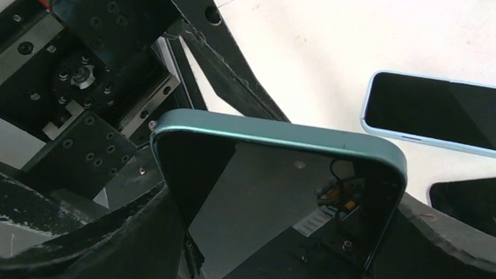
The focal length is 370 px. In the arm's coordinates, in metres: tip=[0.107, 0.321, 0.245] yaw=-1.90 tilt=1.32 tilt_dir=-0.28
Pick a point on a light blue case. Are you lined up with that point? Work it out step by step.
Light blue case: pixel (418, 139)
Where the gripper would land if lowered vertically: (279, 180)
Gap right in the picture ≈ 0.099 m
Gap up in the picture ≈ 0.109 m
Picture right, in the arm's axes = (cos(yaw), sin(yaw)) = (cos(-1.90), sin(-1.90)) = (-0.323, -0.946)
Picture up, in the arm's axes = (-sin(yaw), cos(yaw)) = (0.946, -0.323)
Move = gap right × picture right + gap up × picture up = 0.099 × (-0.323, -0.946) + 0.109 × (0.946, -0.323) = (0.071, -0.129) m
New position = tip + move = (0.107, 0.321) + (0.071, -0.129) = (0.178, 0.192) m
Length of the move = √(0.071² + (-0.129)²) = 0.147 m
Lined up (within 0.02 m)? 0.147 ≥ 0.02, so no
